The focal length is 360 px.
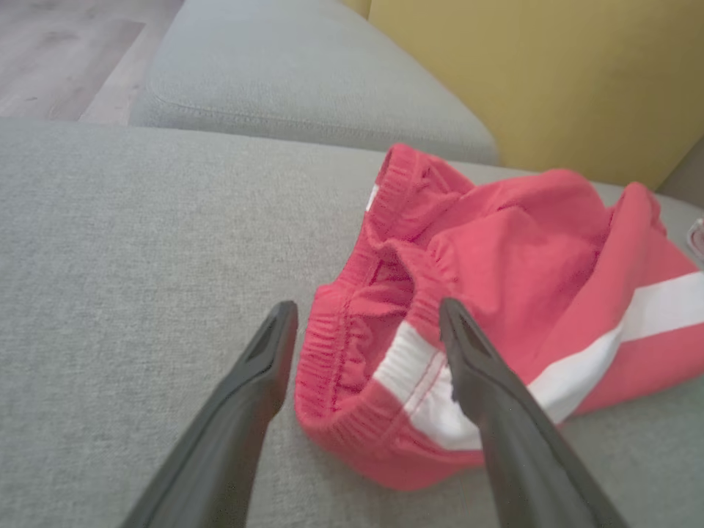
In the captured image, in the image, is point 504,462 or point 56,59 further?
point 56,59

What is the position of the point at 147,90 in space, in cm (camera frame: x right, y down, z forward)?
(-25.7, -21.9, 46.2)

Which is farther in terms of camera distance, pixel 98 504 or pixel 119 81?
pixel 119 81

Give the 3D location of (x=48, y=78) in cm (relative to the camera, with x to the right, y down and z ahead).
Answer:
(-96.4, -59.2, 115.1)

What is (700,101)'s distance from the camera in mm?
522

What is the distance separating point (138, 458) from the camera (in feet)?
0.382

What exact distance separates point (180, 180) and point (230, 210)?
0.159 ft

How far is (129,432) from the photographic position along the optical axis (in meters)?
0.122

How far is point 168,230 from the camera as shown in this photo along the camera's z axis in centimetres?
19.9

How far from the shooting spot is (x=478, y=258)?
6.73 inches

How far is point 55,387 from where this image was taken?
0.127 metres

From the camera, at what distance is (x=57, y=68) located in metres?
1.214

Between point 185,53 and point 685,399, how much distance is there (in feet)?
2.171

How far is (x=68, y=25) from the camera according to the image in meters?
1.567

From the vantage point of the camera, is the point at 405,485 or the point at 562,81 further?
the point at 562,81

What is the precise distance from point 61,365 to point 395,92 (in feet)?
1.840

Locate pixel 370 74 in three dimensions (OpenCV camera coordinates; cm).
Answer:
(3.1, -30.5, 58.6)

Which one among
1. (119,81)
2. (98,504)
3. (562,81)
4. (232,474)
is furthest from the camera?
(119,81)

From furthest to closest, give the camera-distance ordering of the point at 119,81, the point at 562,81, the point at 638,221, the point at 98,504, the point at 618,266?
the point at 119,81, the point at 562,81, the point at 638,221, the point at 618,266, the point at 98,504

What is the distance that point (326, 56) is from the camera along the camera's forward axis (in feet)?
1.957

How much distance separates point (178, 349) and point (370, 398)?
0.087 meters

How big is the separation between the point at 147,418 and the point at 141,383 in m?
0.015

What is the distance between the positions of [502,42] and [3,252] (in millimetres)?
776
